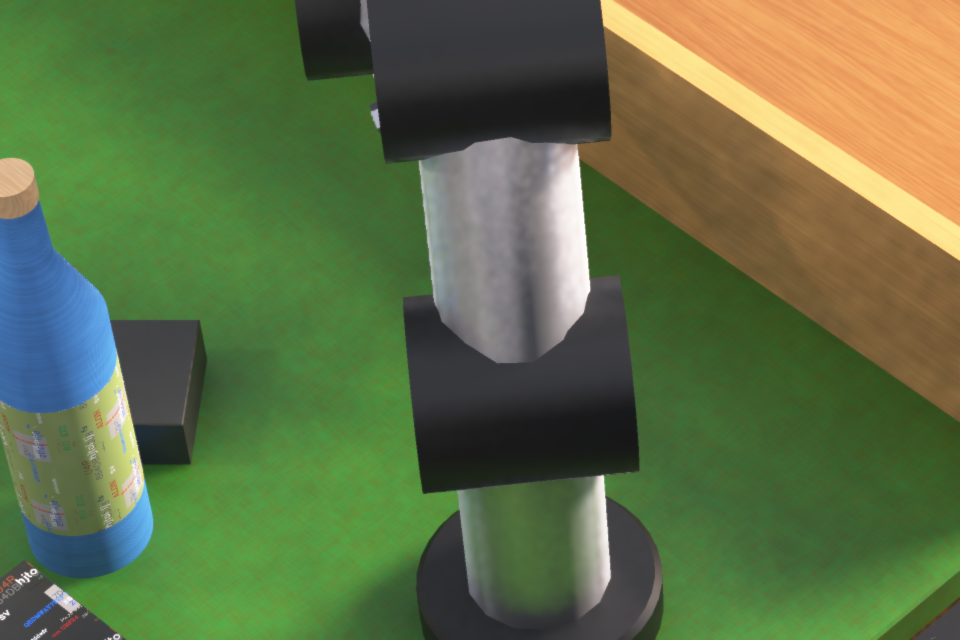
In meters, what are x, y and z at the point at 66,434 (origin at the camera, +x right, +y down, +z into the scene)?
(-0.236, 0.065, 2.003)

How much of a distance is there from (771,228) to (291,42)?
0.411 m

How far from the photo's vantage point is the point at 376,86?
1.774 metres

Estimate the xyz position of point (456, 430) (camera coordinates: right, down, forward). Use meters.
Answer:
(-0.012, 0.059, 1.860)

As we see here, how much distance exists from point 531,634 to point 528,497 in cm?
11.8

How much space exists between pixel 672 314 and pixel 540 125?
435 mm

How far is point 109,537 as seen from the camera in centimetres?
207.7

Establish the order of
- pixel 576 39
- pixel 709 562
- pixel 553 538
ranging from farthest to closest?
pixel 709 562, pixel 553 538, pixel 576 39

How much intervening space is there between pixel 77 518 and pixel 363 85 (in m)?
0.449

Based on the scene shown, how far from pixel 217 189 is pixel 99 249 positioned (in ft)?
0.296

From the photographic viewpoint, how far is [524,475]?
1.888 meters

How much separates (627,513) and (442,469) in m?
0.214

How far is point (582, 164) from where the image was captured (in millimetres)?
2307

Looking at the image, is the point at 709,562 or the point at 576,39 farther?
the point at 709,562

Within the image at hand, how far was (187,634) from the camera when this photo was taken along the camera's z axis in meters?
2.063

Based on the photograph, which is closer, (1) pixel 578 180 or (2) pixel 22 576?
(1) pixel 578 180

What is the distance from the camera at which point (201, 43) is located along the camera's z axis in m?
2.414

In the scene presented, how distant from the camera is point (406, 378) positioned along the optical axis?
2.189 m

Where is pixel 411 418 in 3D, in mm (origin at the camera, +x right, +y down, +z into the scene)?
(-42, 61, 2166)

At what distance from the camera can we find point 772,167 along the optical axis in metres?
2.134

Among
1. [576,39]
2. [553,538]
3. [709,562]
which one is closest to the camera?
[576,39]

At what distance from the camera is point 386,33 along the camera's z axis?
1772 millimetres
